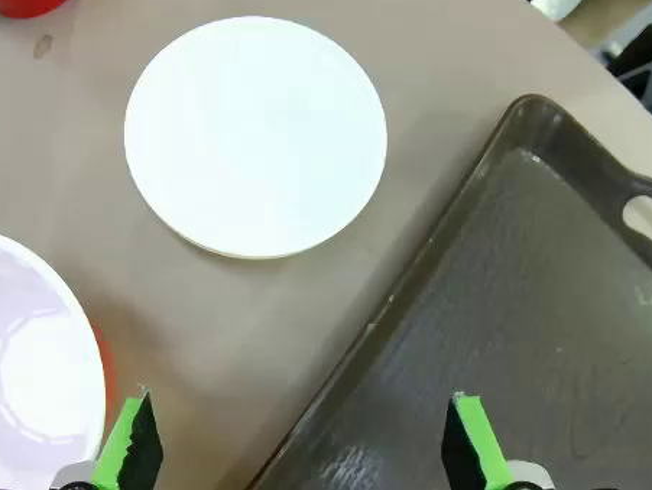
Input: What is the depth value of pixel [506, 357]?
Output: Around 10.6 inches.
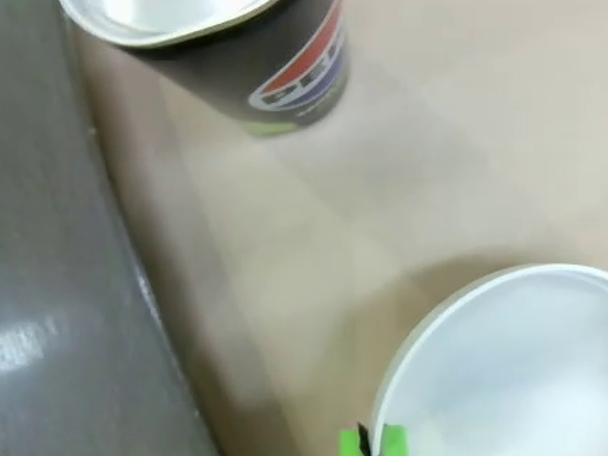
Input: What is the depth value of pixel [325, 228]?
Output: Around 7.3 inches.
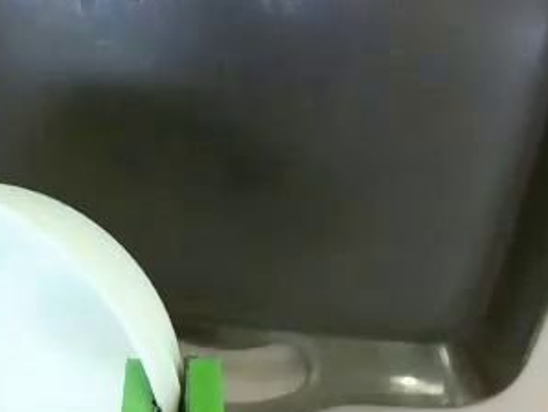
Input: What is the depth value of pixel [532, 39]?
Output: Around 10.5 inches.
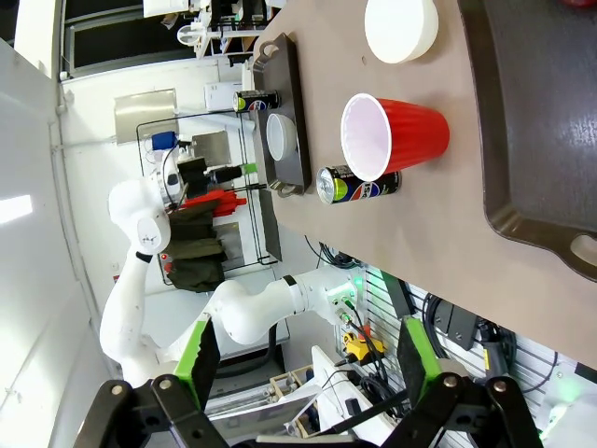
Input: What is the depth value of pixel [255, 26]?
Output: Around 105.5 inches.
